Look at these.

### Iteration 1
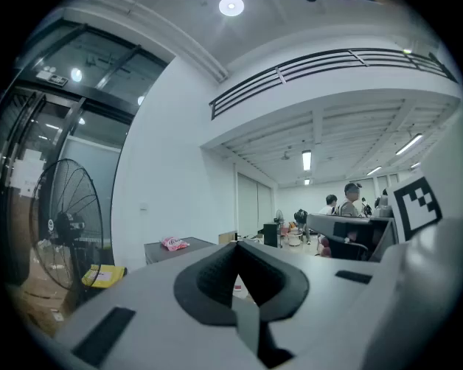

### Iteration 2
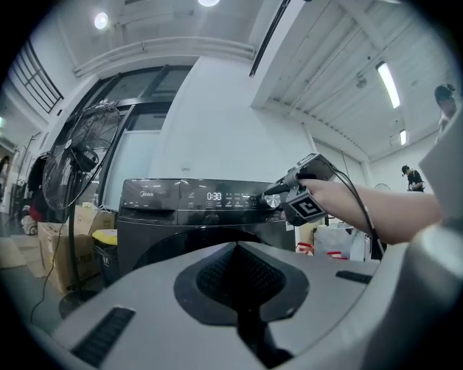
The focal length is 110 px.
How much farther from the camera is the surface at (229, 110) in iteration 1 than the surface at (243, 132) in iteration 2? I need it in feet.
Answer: 1.0 feet
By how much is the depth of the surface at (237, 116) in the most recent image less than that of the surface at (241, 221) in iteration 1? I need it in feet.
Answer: 5.6 feet
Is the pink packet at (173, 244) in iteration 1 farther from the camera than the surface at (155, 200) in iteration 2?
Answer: yes
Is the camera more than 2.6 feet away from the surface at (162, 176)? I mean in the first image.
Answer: yes
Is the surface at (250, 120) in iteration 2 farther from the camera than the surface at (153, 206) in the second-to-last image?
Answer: yes
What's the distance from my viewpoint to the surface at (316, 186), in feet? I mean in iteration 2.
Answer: 0.6 feet
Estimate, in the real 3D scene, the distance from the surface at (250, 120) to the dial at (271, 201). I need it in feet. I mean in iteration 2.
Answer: 4.9 feet
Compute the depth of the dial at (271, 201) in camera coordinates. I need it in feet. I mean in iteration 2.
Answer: 1.1 feet
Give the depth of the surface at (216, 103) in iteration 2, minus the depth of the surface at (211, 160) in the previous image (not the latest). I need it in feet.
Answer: -2.6 feet
